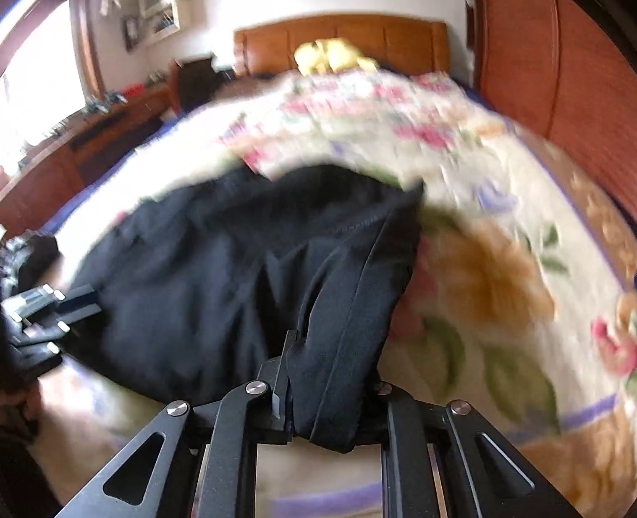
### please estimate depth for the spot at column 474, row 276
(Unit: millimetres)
Around 238 mm.

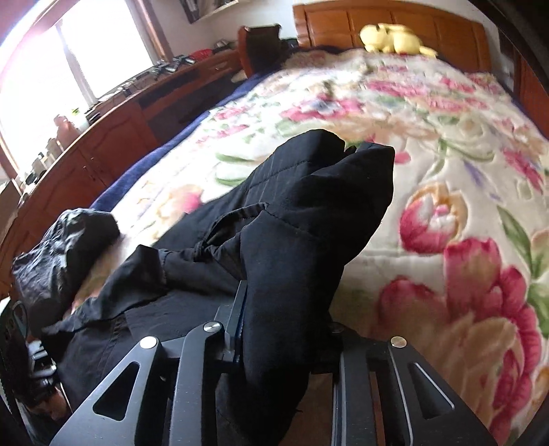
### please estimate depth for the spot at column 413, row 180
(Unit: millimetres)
Around 226 mm.

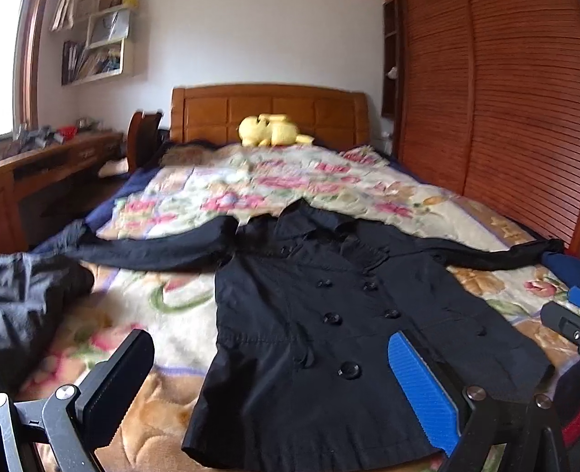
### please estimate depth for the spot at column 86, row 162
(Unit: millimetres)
Around 1217 mm.

